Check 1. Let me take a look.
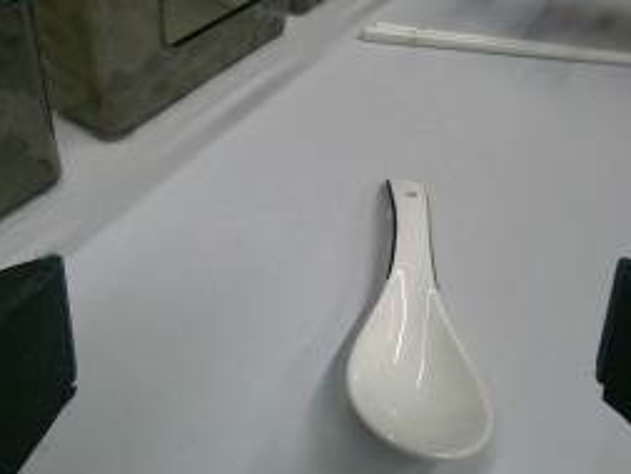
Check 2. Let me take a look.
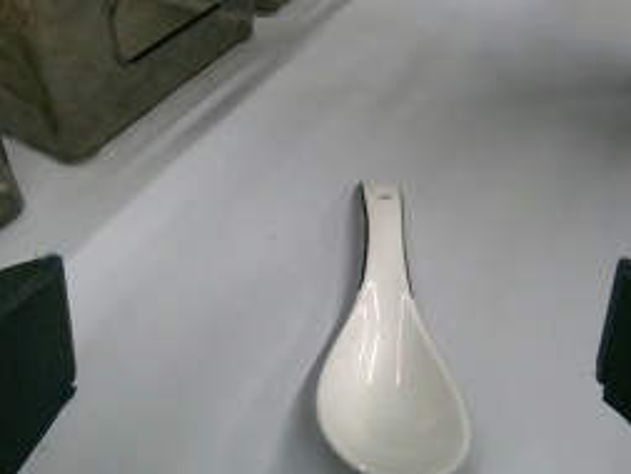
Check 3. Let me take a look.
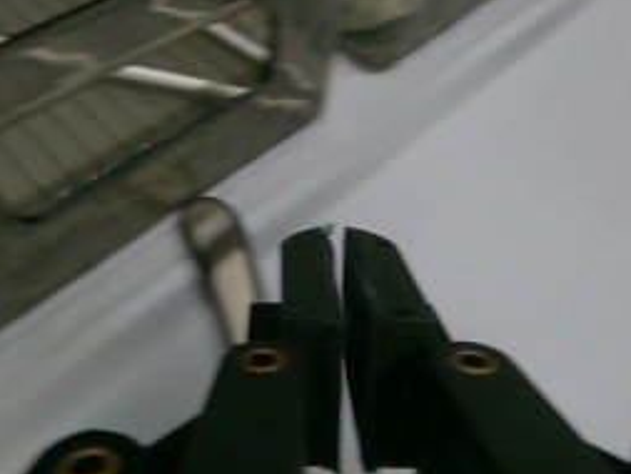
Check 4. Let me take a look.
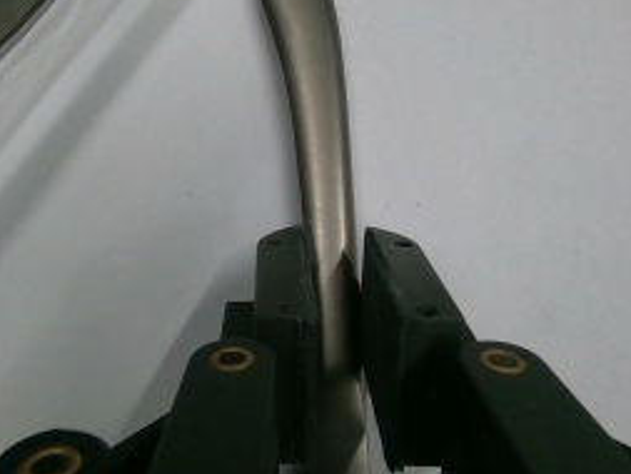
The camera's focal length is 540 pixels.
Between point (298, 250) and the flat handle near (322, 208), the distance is 1.5 centimeters.
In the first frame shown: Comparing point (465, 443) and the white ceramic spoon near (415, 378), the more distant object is the white ceramic spoon near (415, 378).
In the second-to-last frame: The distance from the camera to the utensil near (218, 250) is 16.5 centimeters.
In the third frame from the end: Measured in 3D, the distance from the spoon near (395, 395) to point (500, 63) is 23.7 centimeters.
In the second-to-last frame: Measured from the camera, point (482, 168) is 19.8 centimeters away.
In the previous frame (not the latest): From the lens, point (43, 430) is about 13.6 centimeters away.
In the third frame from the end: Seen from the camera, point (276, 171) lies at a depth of 24.3 centimeters.
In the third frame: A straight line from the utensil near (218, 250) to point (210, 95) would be 6.9 centimeters long.
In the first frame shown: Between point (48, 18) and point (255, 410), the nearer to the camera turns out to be point (255, 410).
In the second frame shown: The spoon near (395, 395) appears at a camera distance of 17.1 centimeters.
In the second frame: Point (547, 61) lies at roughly 33.7 centimeters from the camera.
